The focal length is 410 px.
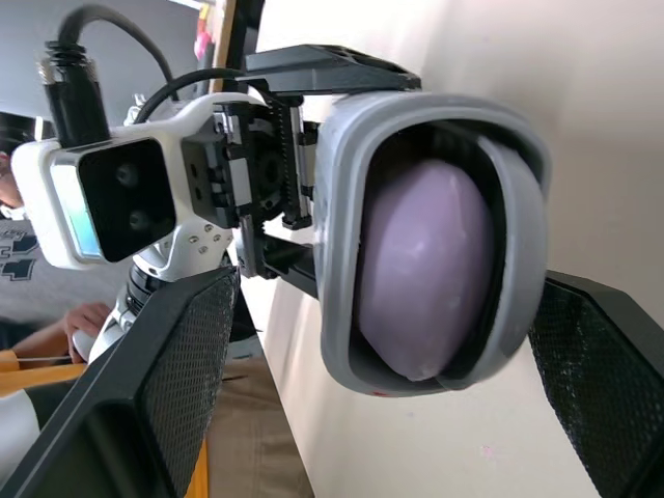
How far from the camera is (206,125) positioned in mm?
188

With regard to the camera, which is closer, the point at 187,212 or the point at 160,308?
the point at 160,308

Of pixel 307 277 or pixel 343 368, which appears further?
pixel 307 277

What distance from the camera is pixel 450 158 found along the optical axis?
0.243 ft

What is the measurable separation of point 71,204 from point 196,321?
104 mm

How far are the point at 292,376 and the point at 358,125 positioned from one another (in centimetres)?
33.3

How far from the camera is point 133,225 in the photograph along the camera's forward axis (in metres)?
0.162

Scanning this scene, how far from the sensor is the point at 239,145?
0.161 metres

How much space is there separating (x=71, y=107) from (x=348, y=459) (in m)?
0.223

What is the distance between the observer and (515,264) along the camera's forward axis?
0.064 metres

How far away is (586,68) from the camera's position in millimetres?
118

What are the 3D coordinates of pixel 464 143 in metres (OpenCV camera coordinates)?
(0.023, -0.019, 0.071)

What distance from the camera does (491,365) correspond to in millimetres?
70

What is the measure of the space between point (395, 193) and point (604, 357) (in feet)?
0.142

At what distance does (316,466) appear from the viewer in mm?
280

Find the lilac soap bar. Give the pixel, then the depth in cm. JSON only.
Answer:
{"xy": [419, 271], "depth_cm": 6.3}

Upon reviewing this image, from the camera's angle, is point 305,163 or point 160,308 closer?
point 160,308

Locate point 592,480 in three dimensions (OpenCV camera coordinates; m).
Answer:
(0.043, 0.039, 0.067)
